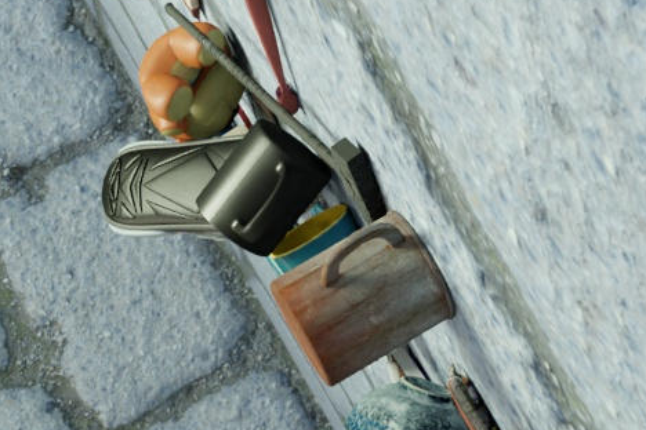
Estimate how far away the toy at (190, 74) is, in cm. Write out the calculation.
Edge pixels: (199, 22), (199, 139)
Physical size across the view ~ 11.3 cm
Apparent size = 139 - 22 = 117 px
Focal length ~ 1270 px
Distance from the camera = focal length * physical size / apparent size = 1270 * 11.3 / 117 = 122.7 cm
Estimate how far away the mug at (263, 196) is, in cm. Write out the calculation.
Edge pixels: (302, 142), (225, 238)
Physical size across the view ~ 10.0 cm
Apparent size = sqrt((302 - 225)**2 + (238 - 142)**2) = 123 px
Distance from the camera = focal length * physical size / apparent size = 1270 * 10.0 / 123 = 103.3 cm
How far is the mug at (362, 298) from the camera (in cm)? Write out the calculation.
Edge pixels: (295, 339), (433, 258)
Physical size across the view ~ 11.2 cm
Apparent size = sqrt((433 - 295)**2 + (339 - 258)**2) = 160 px
Distance from the camera = focal length * physical size / apparent size = 1270 * 11.2 / 160 = 88.9 cm
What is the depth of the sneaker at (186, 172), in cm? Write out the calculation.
Edge pixels: (106, 171), (322, 188)
Physical size across the view ~ 21.0 cm
Apparent size = sqrt((322 - 106)**2 + (188 - 171)**2) = 217 px
Distance from the camera = focal length * physical size / apparent size = 1270 * 21.0 / 217 = 122.9 cm
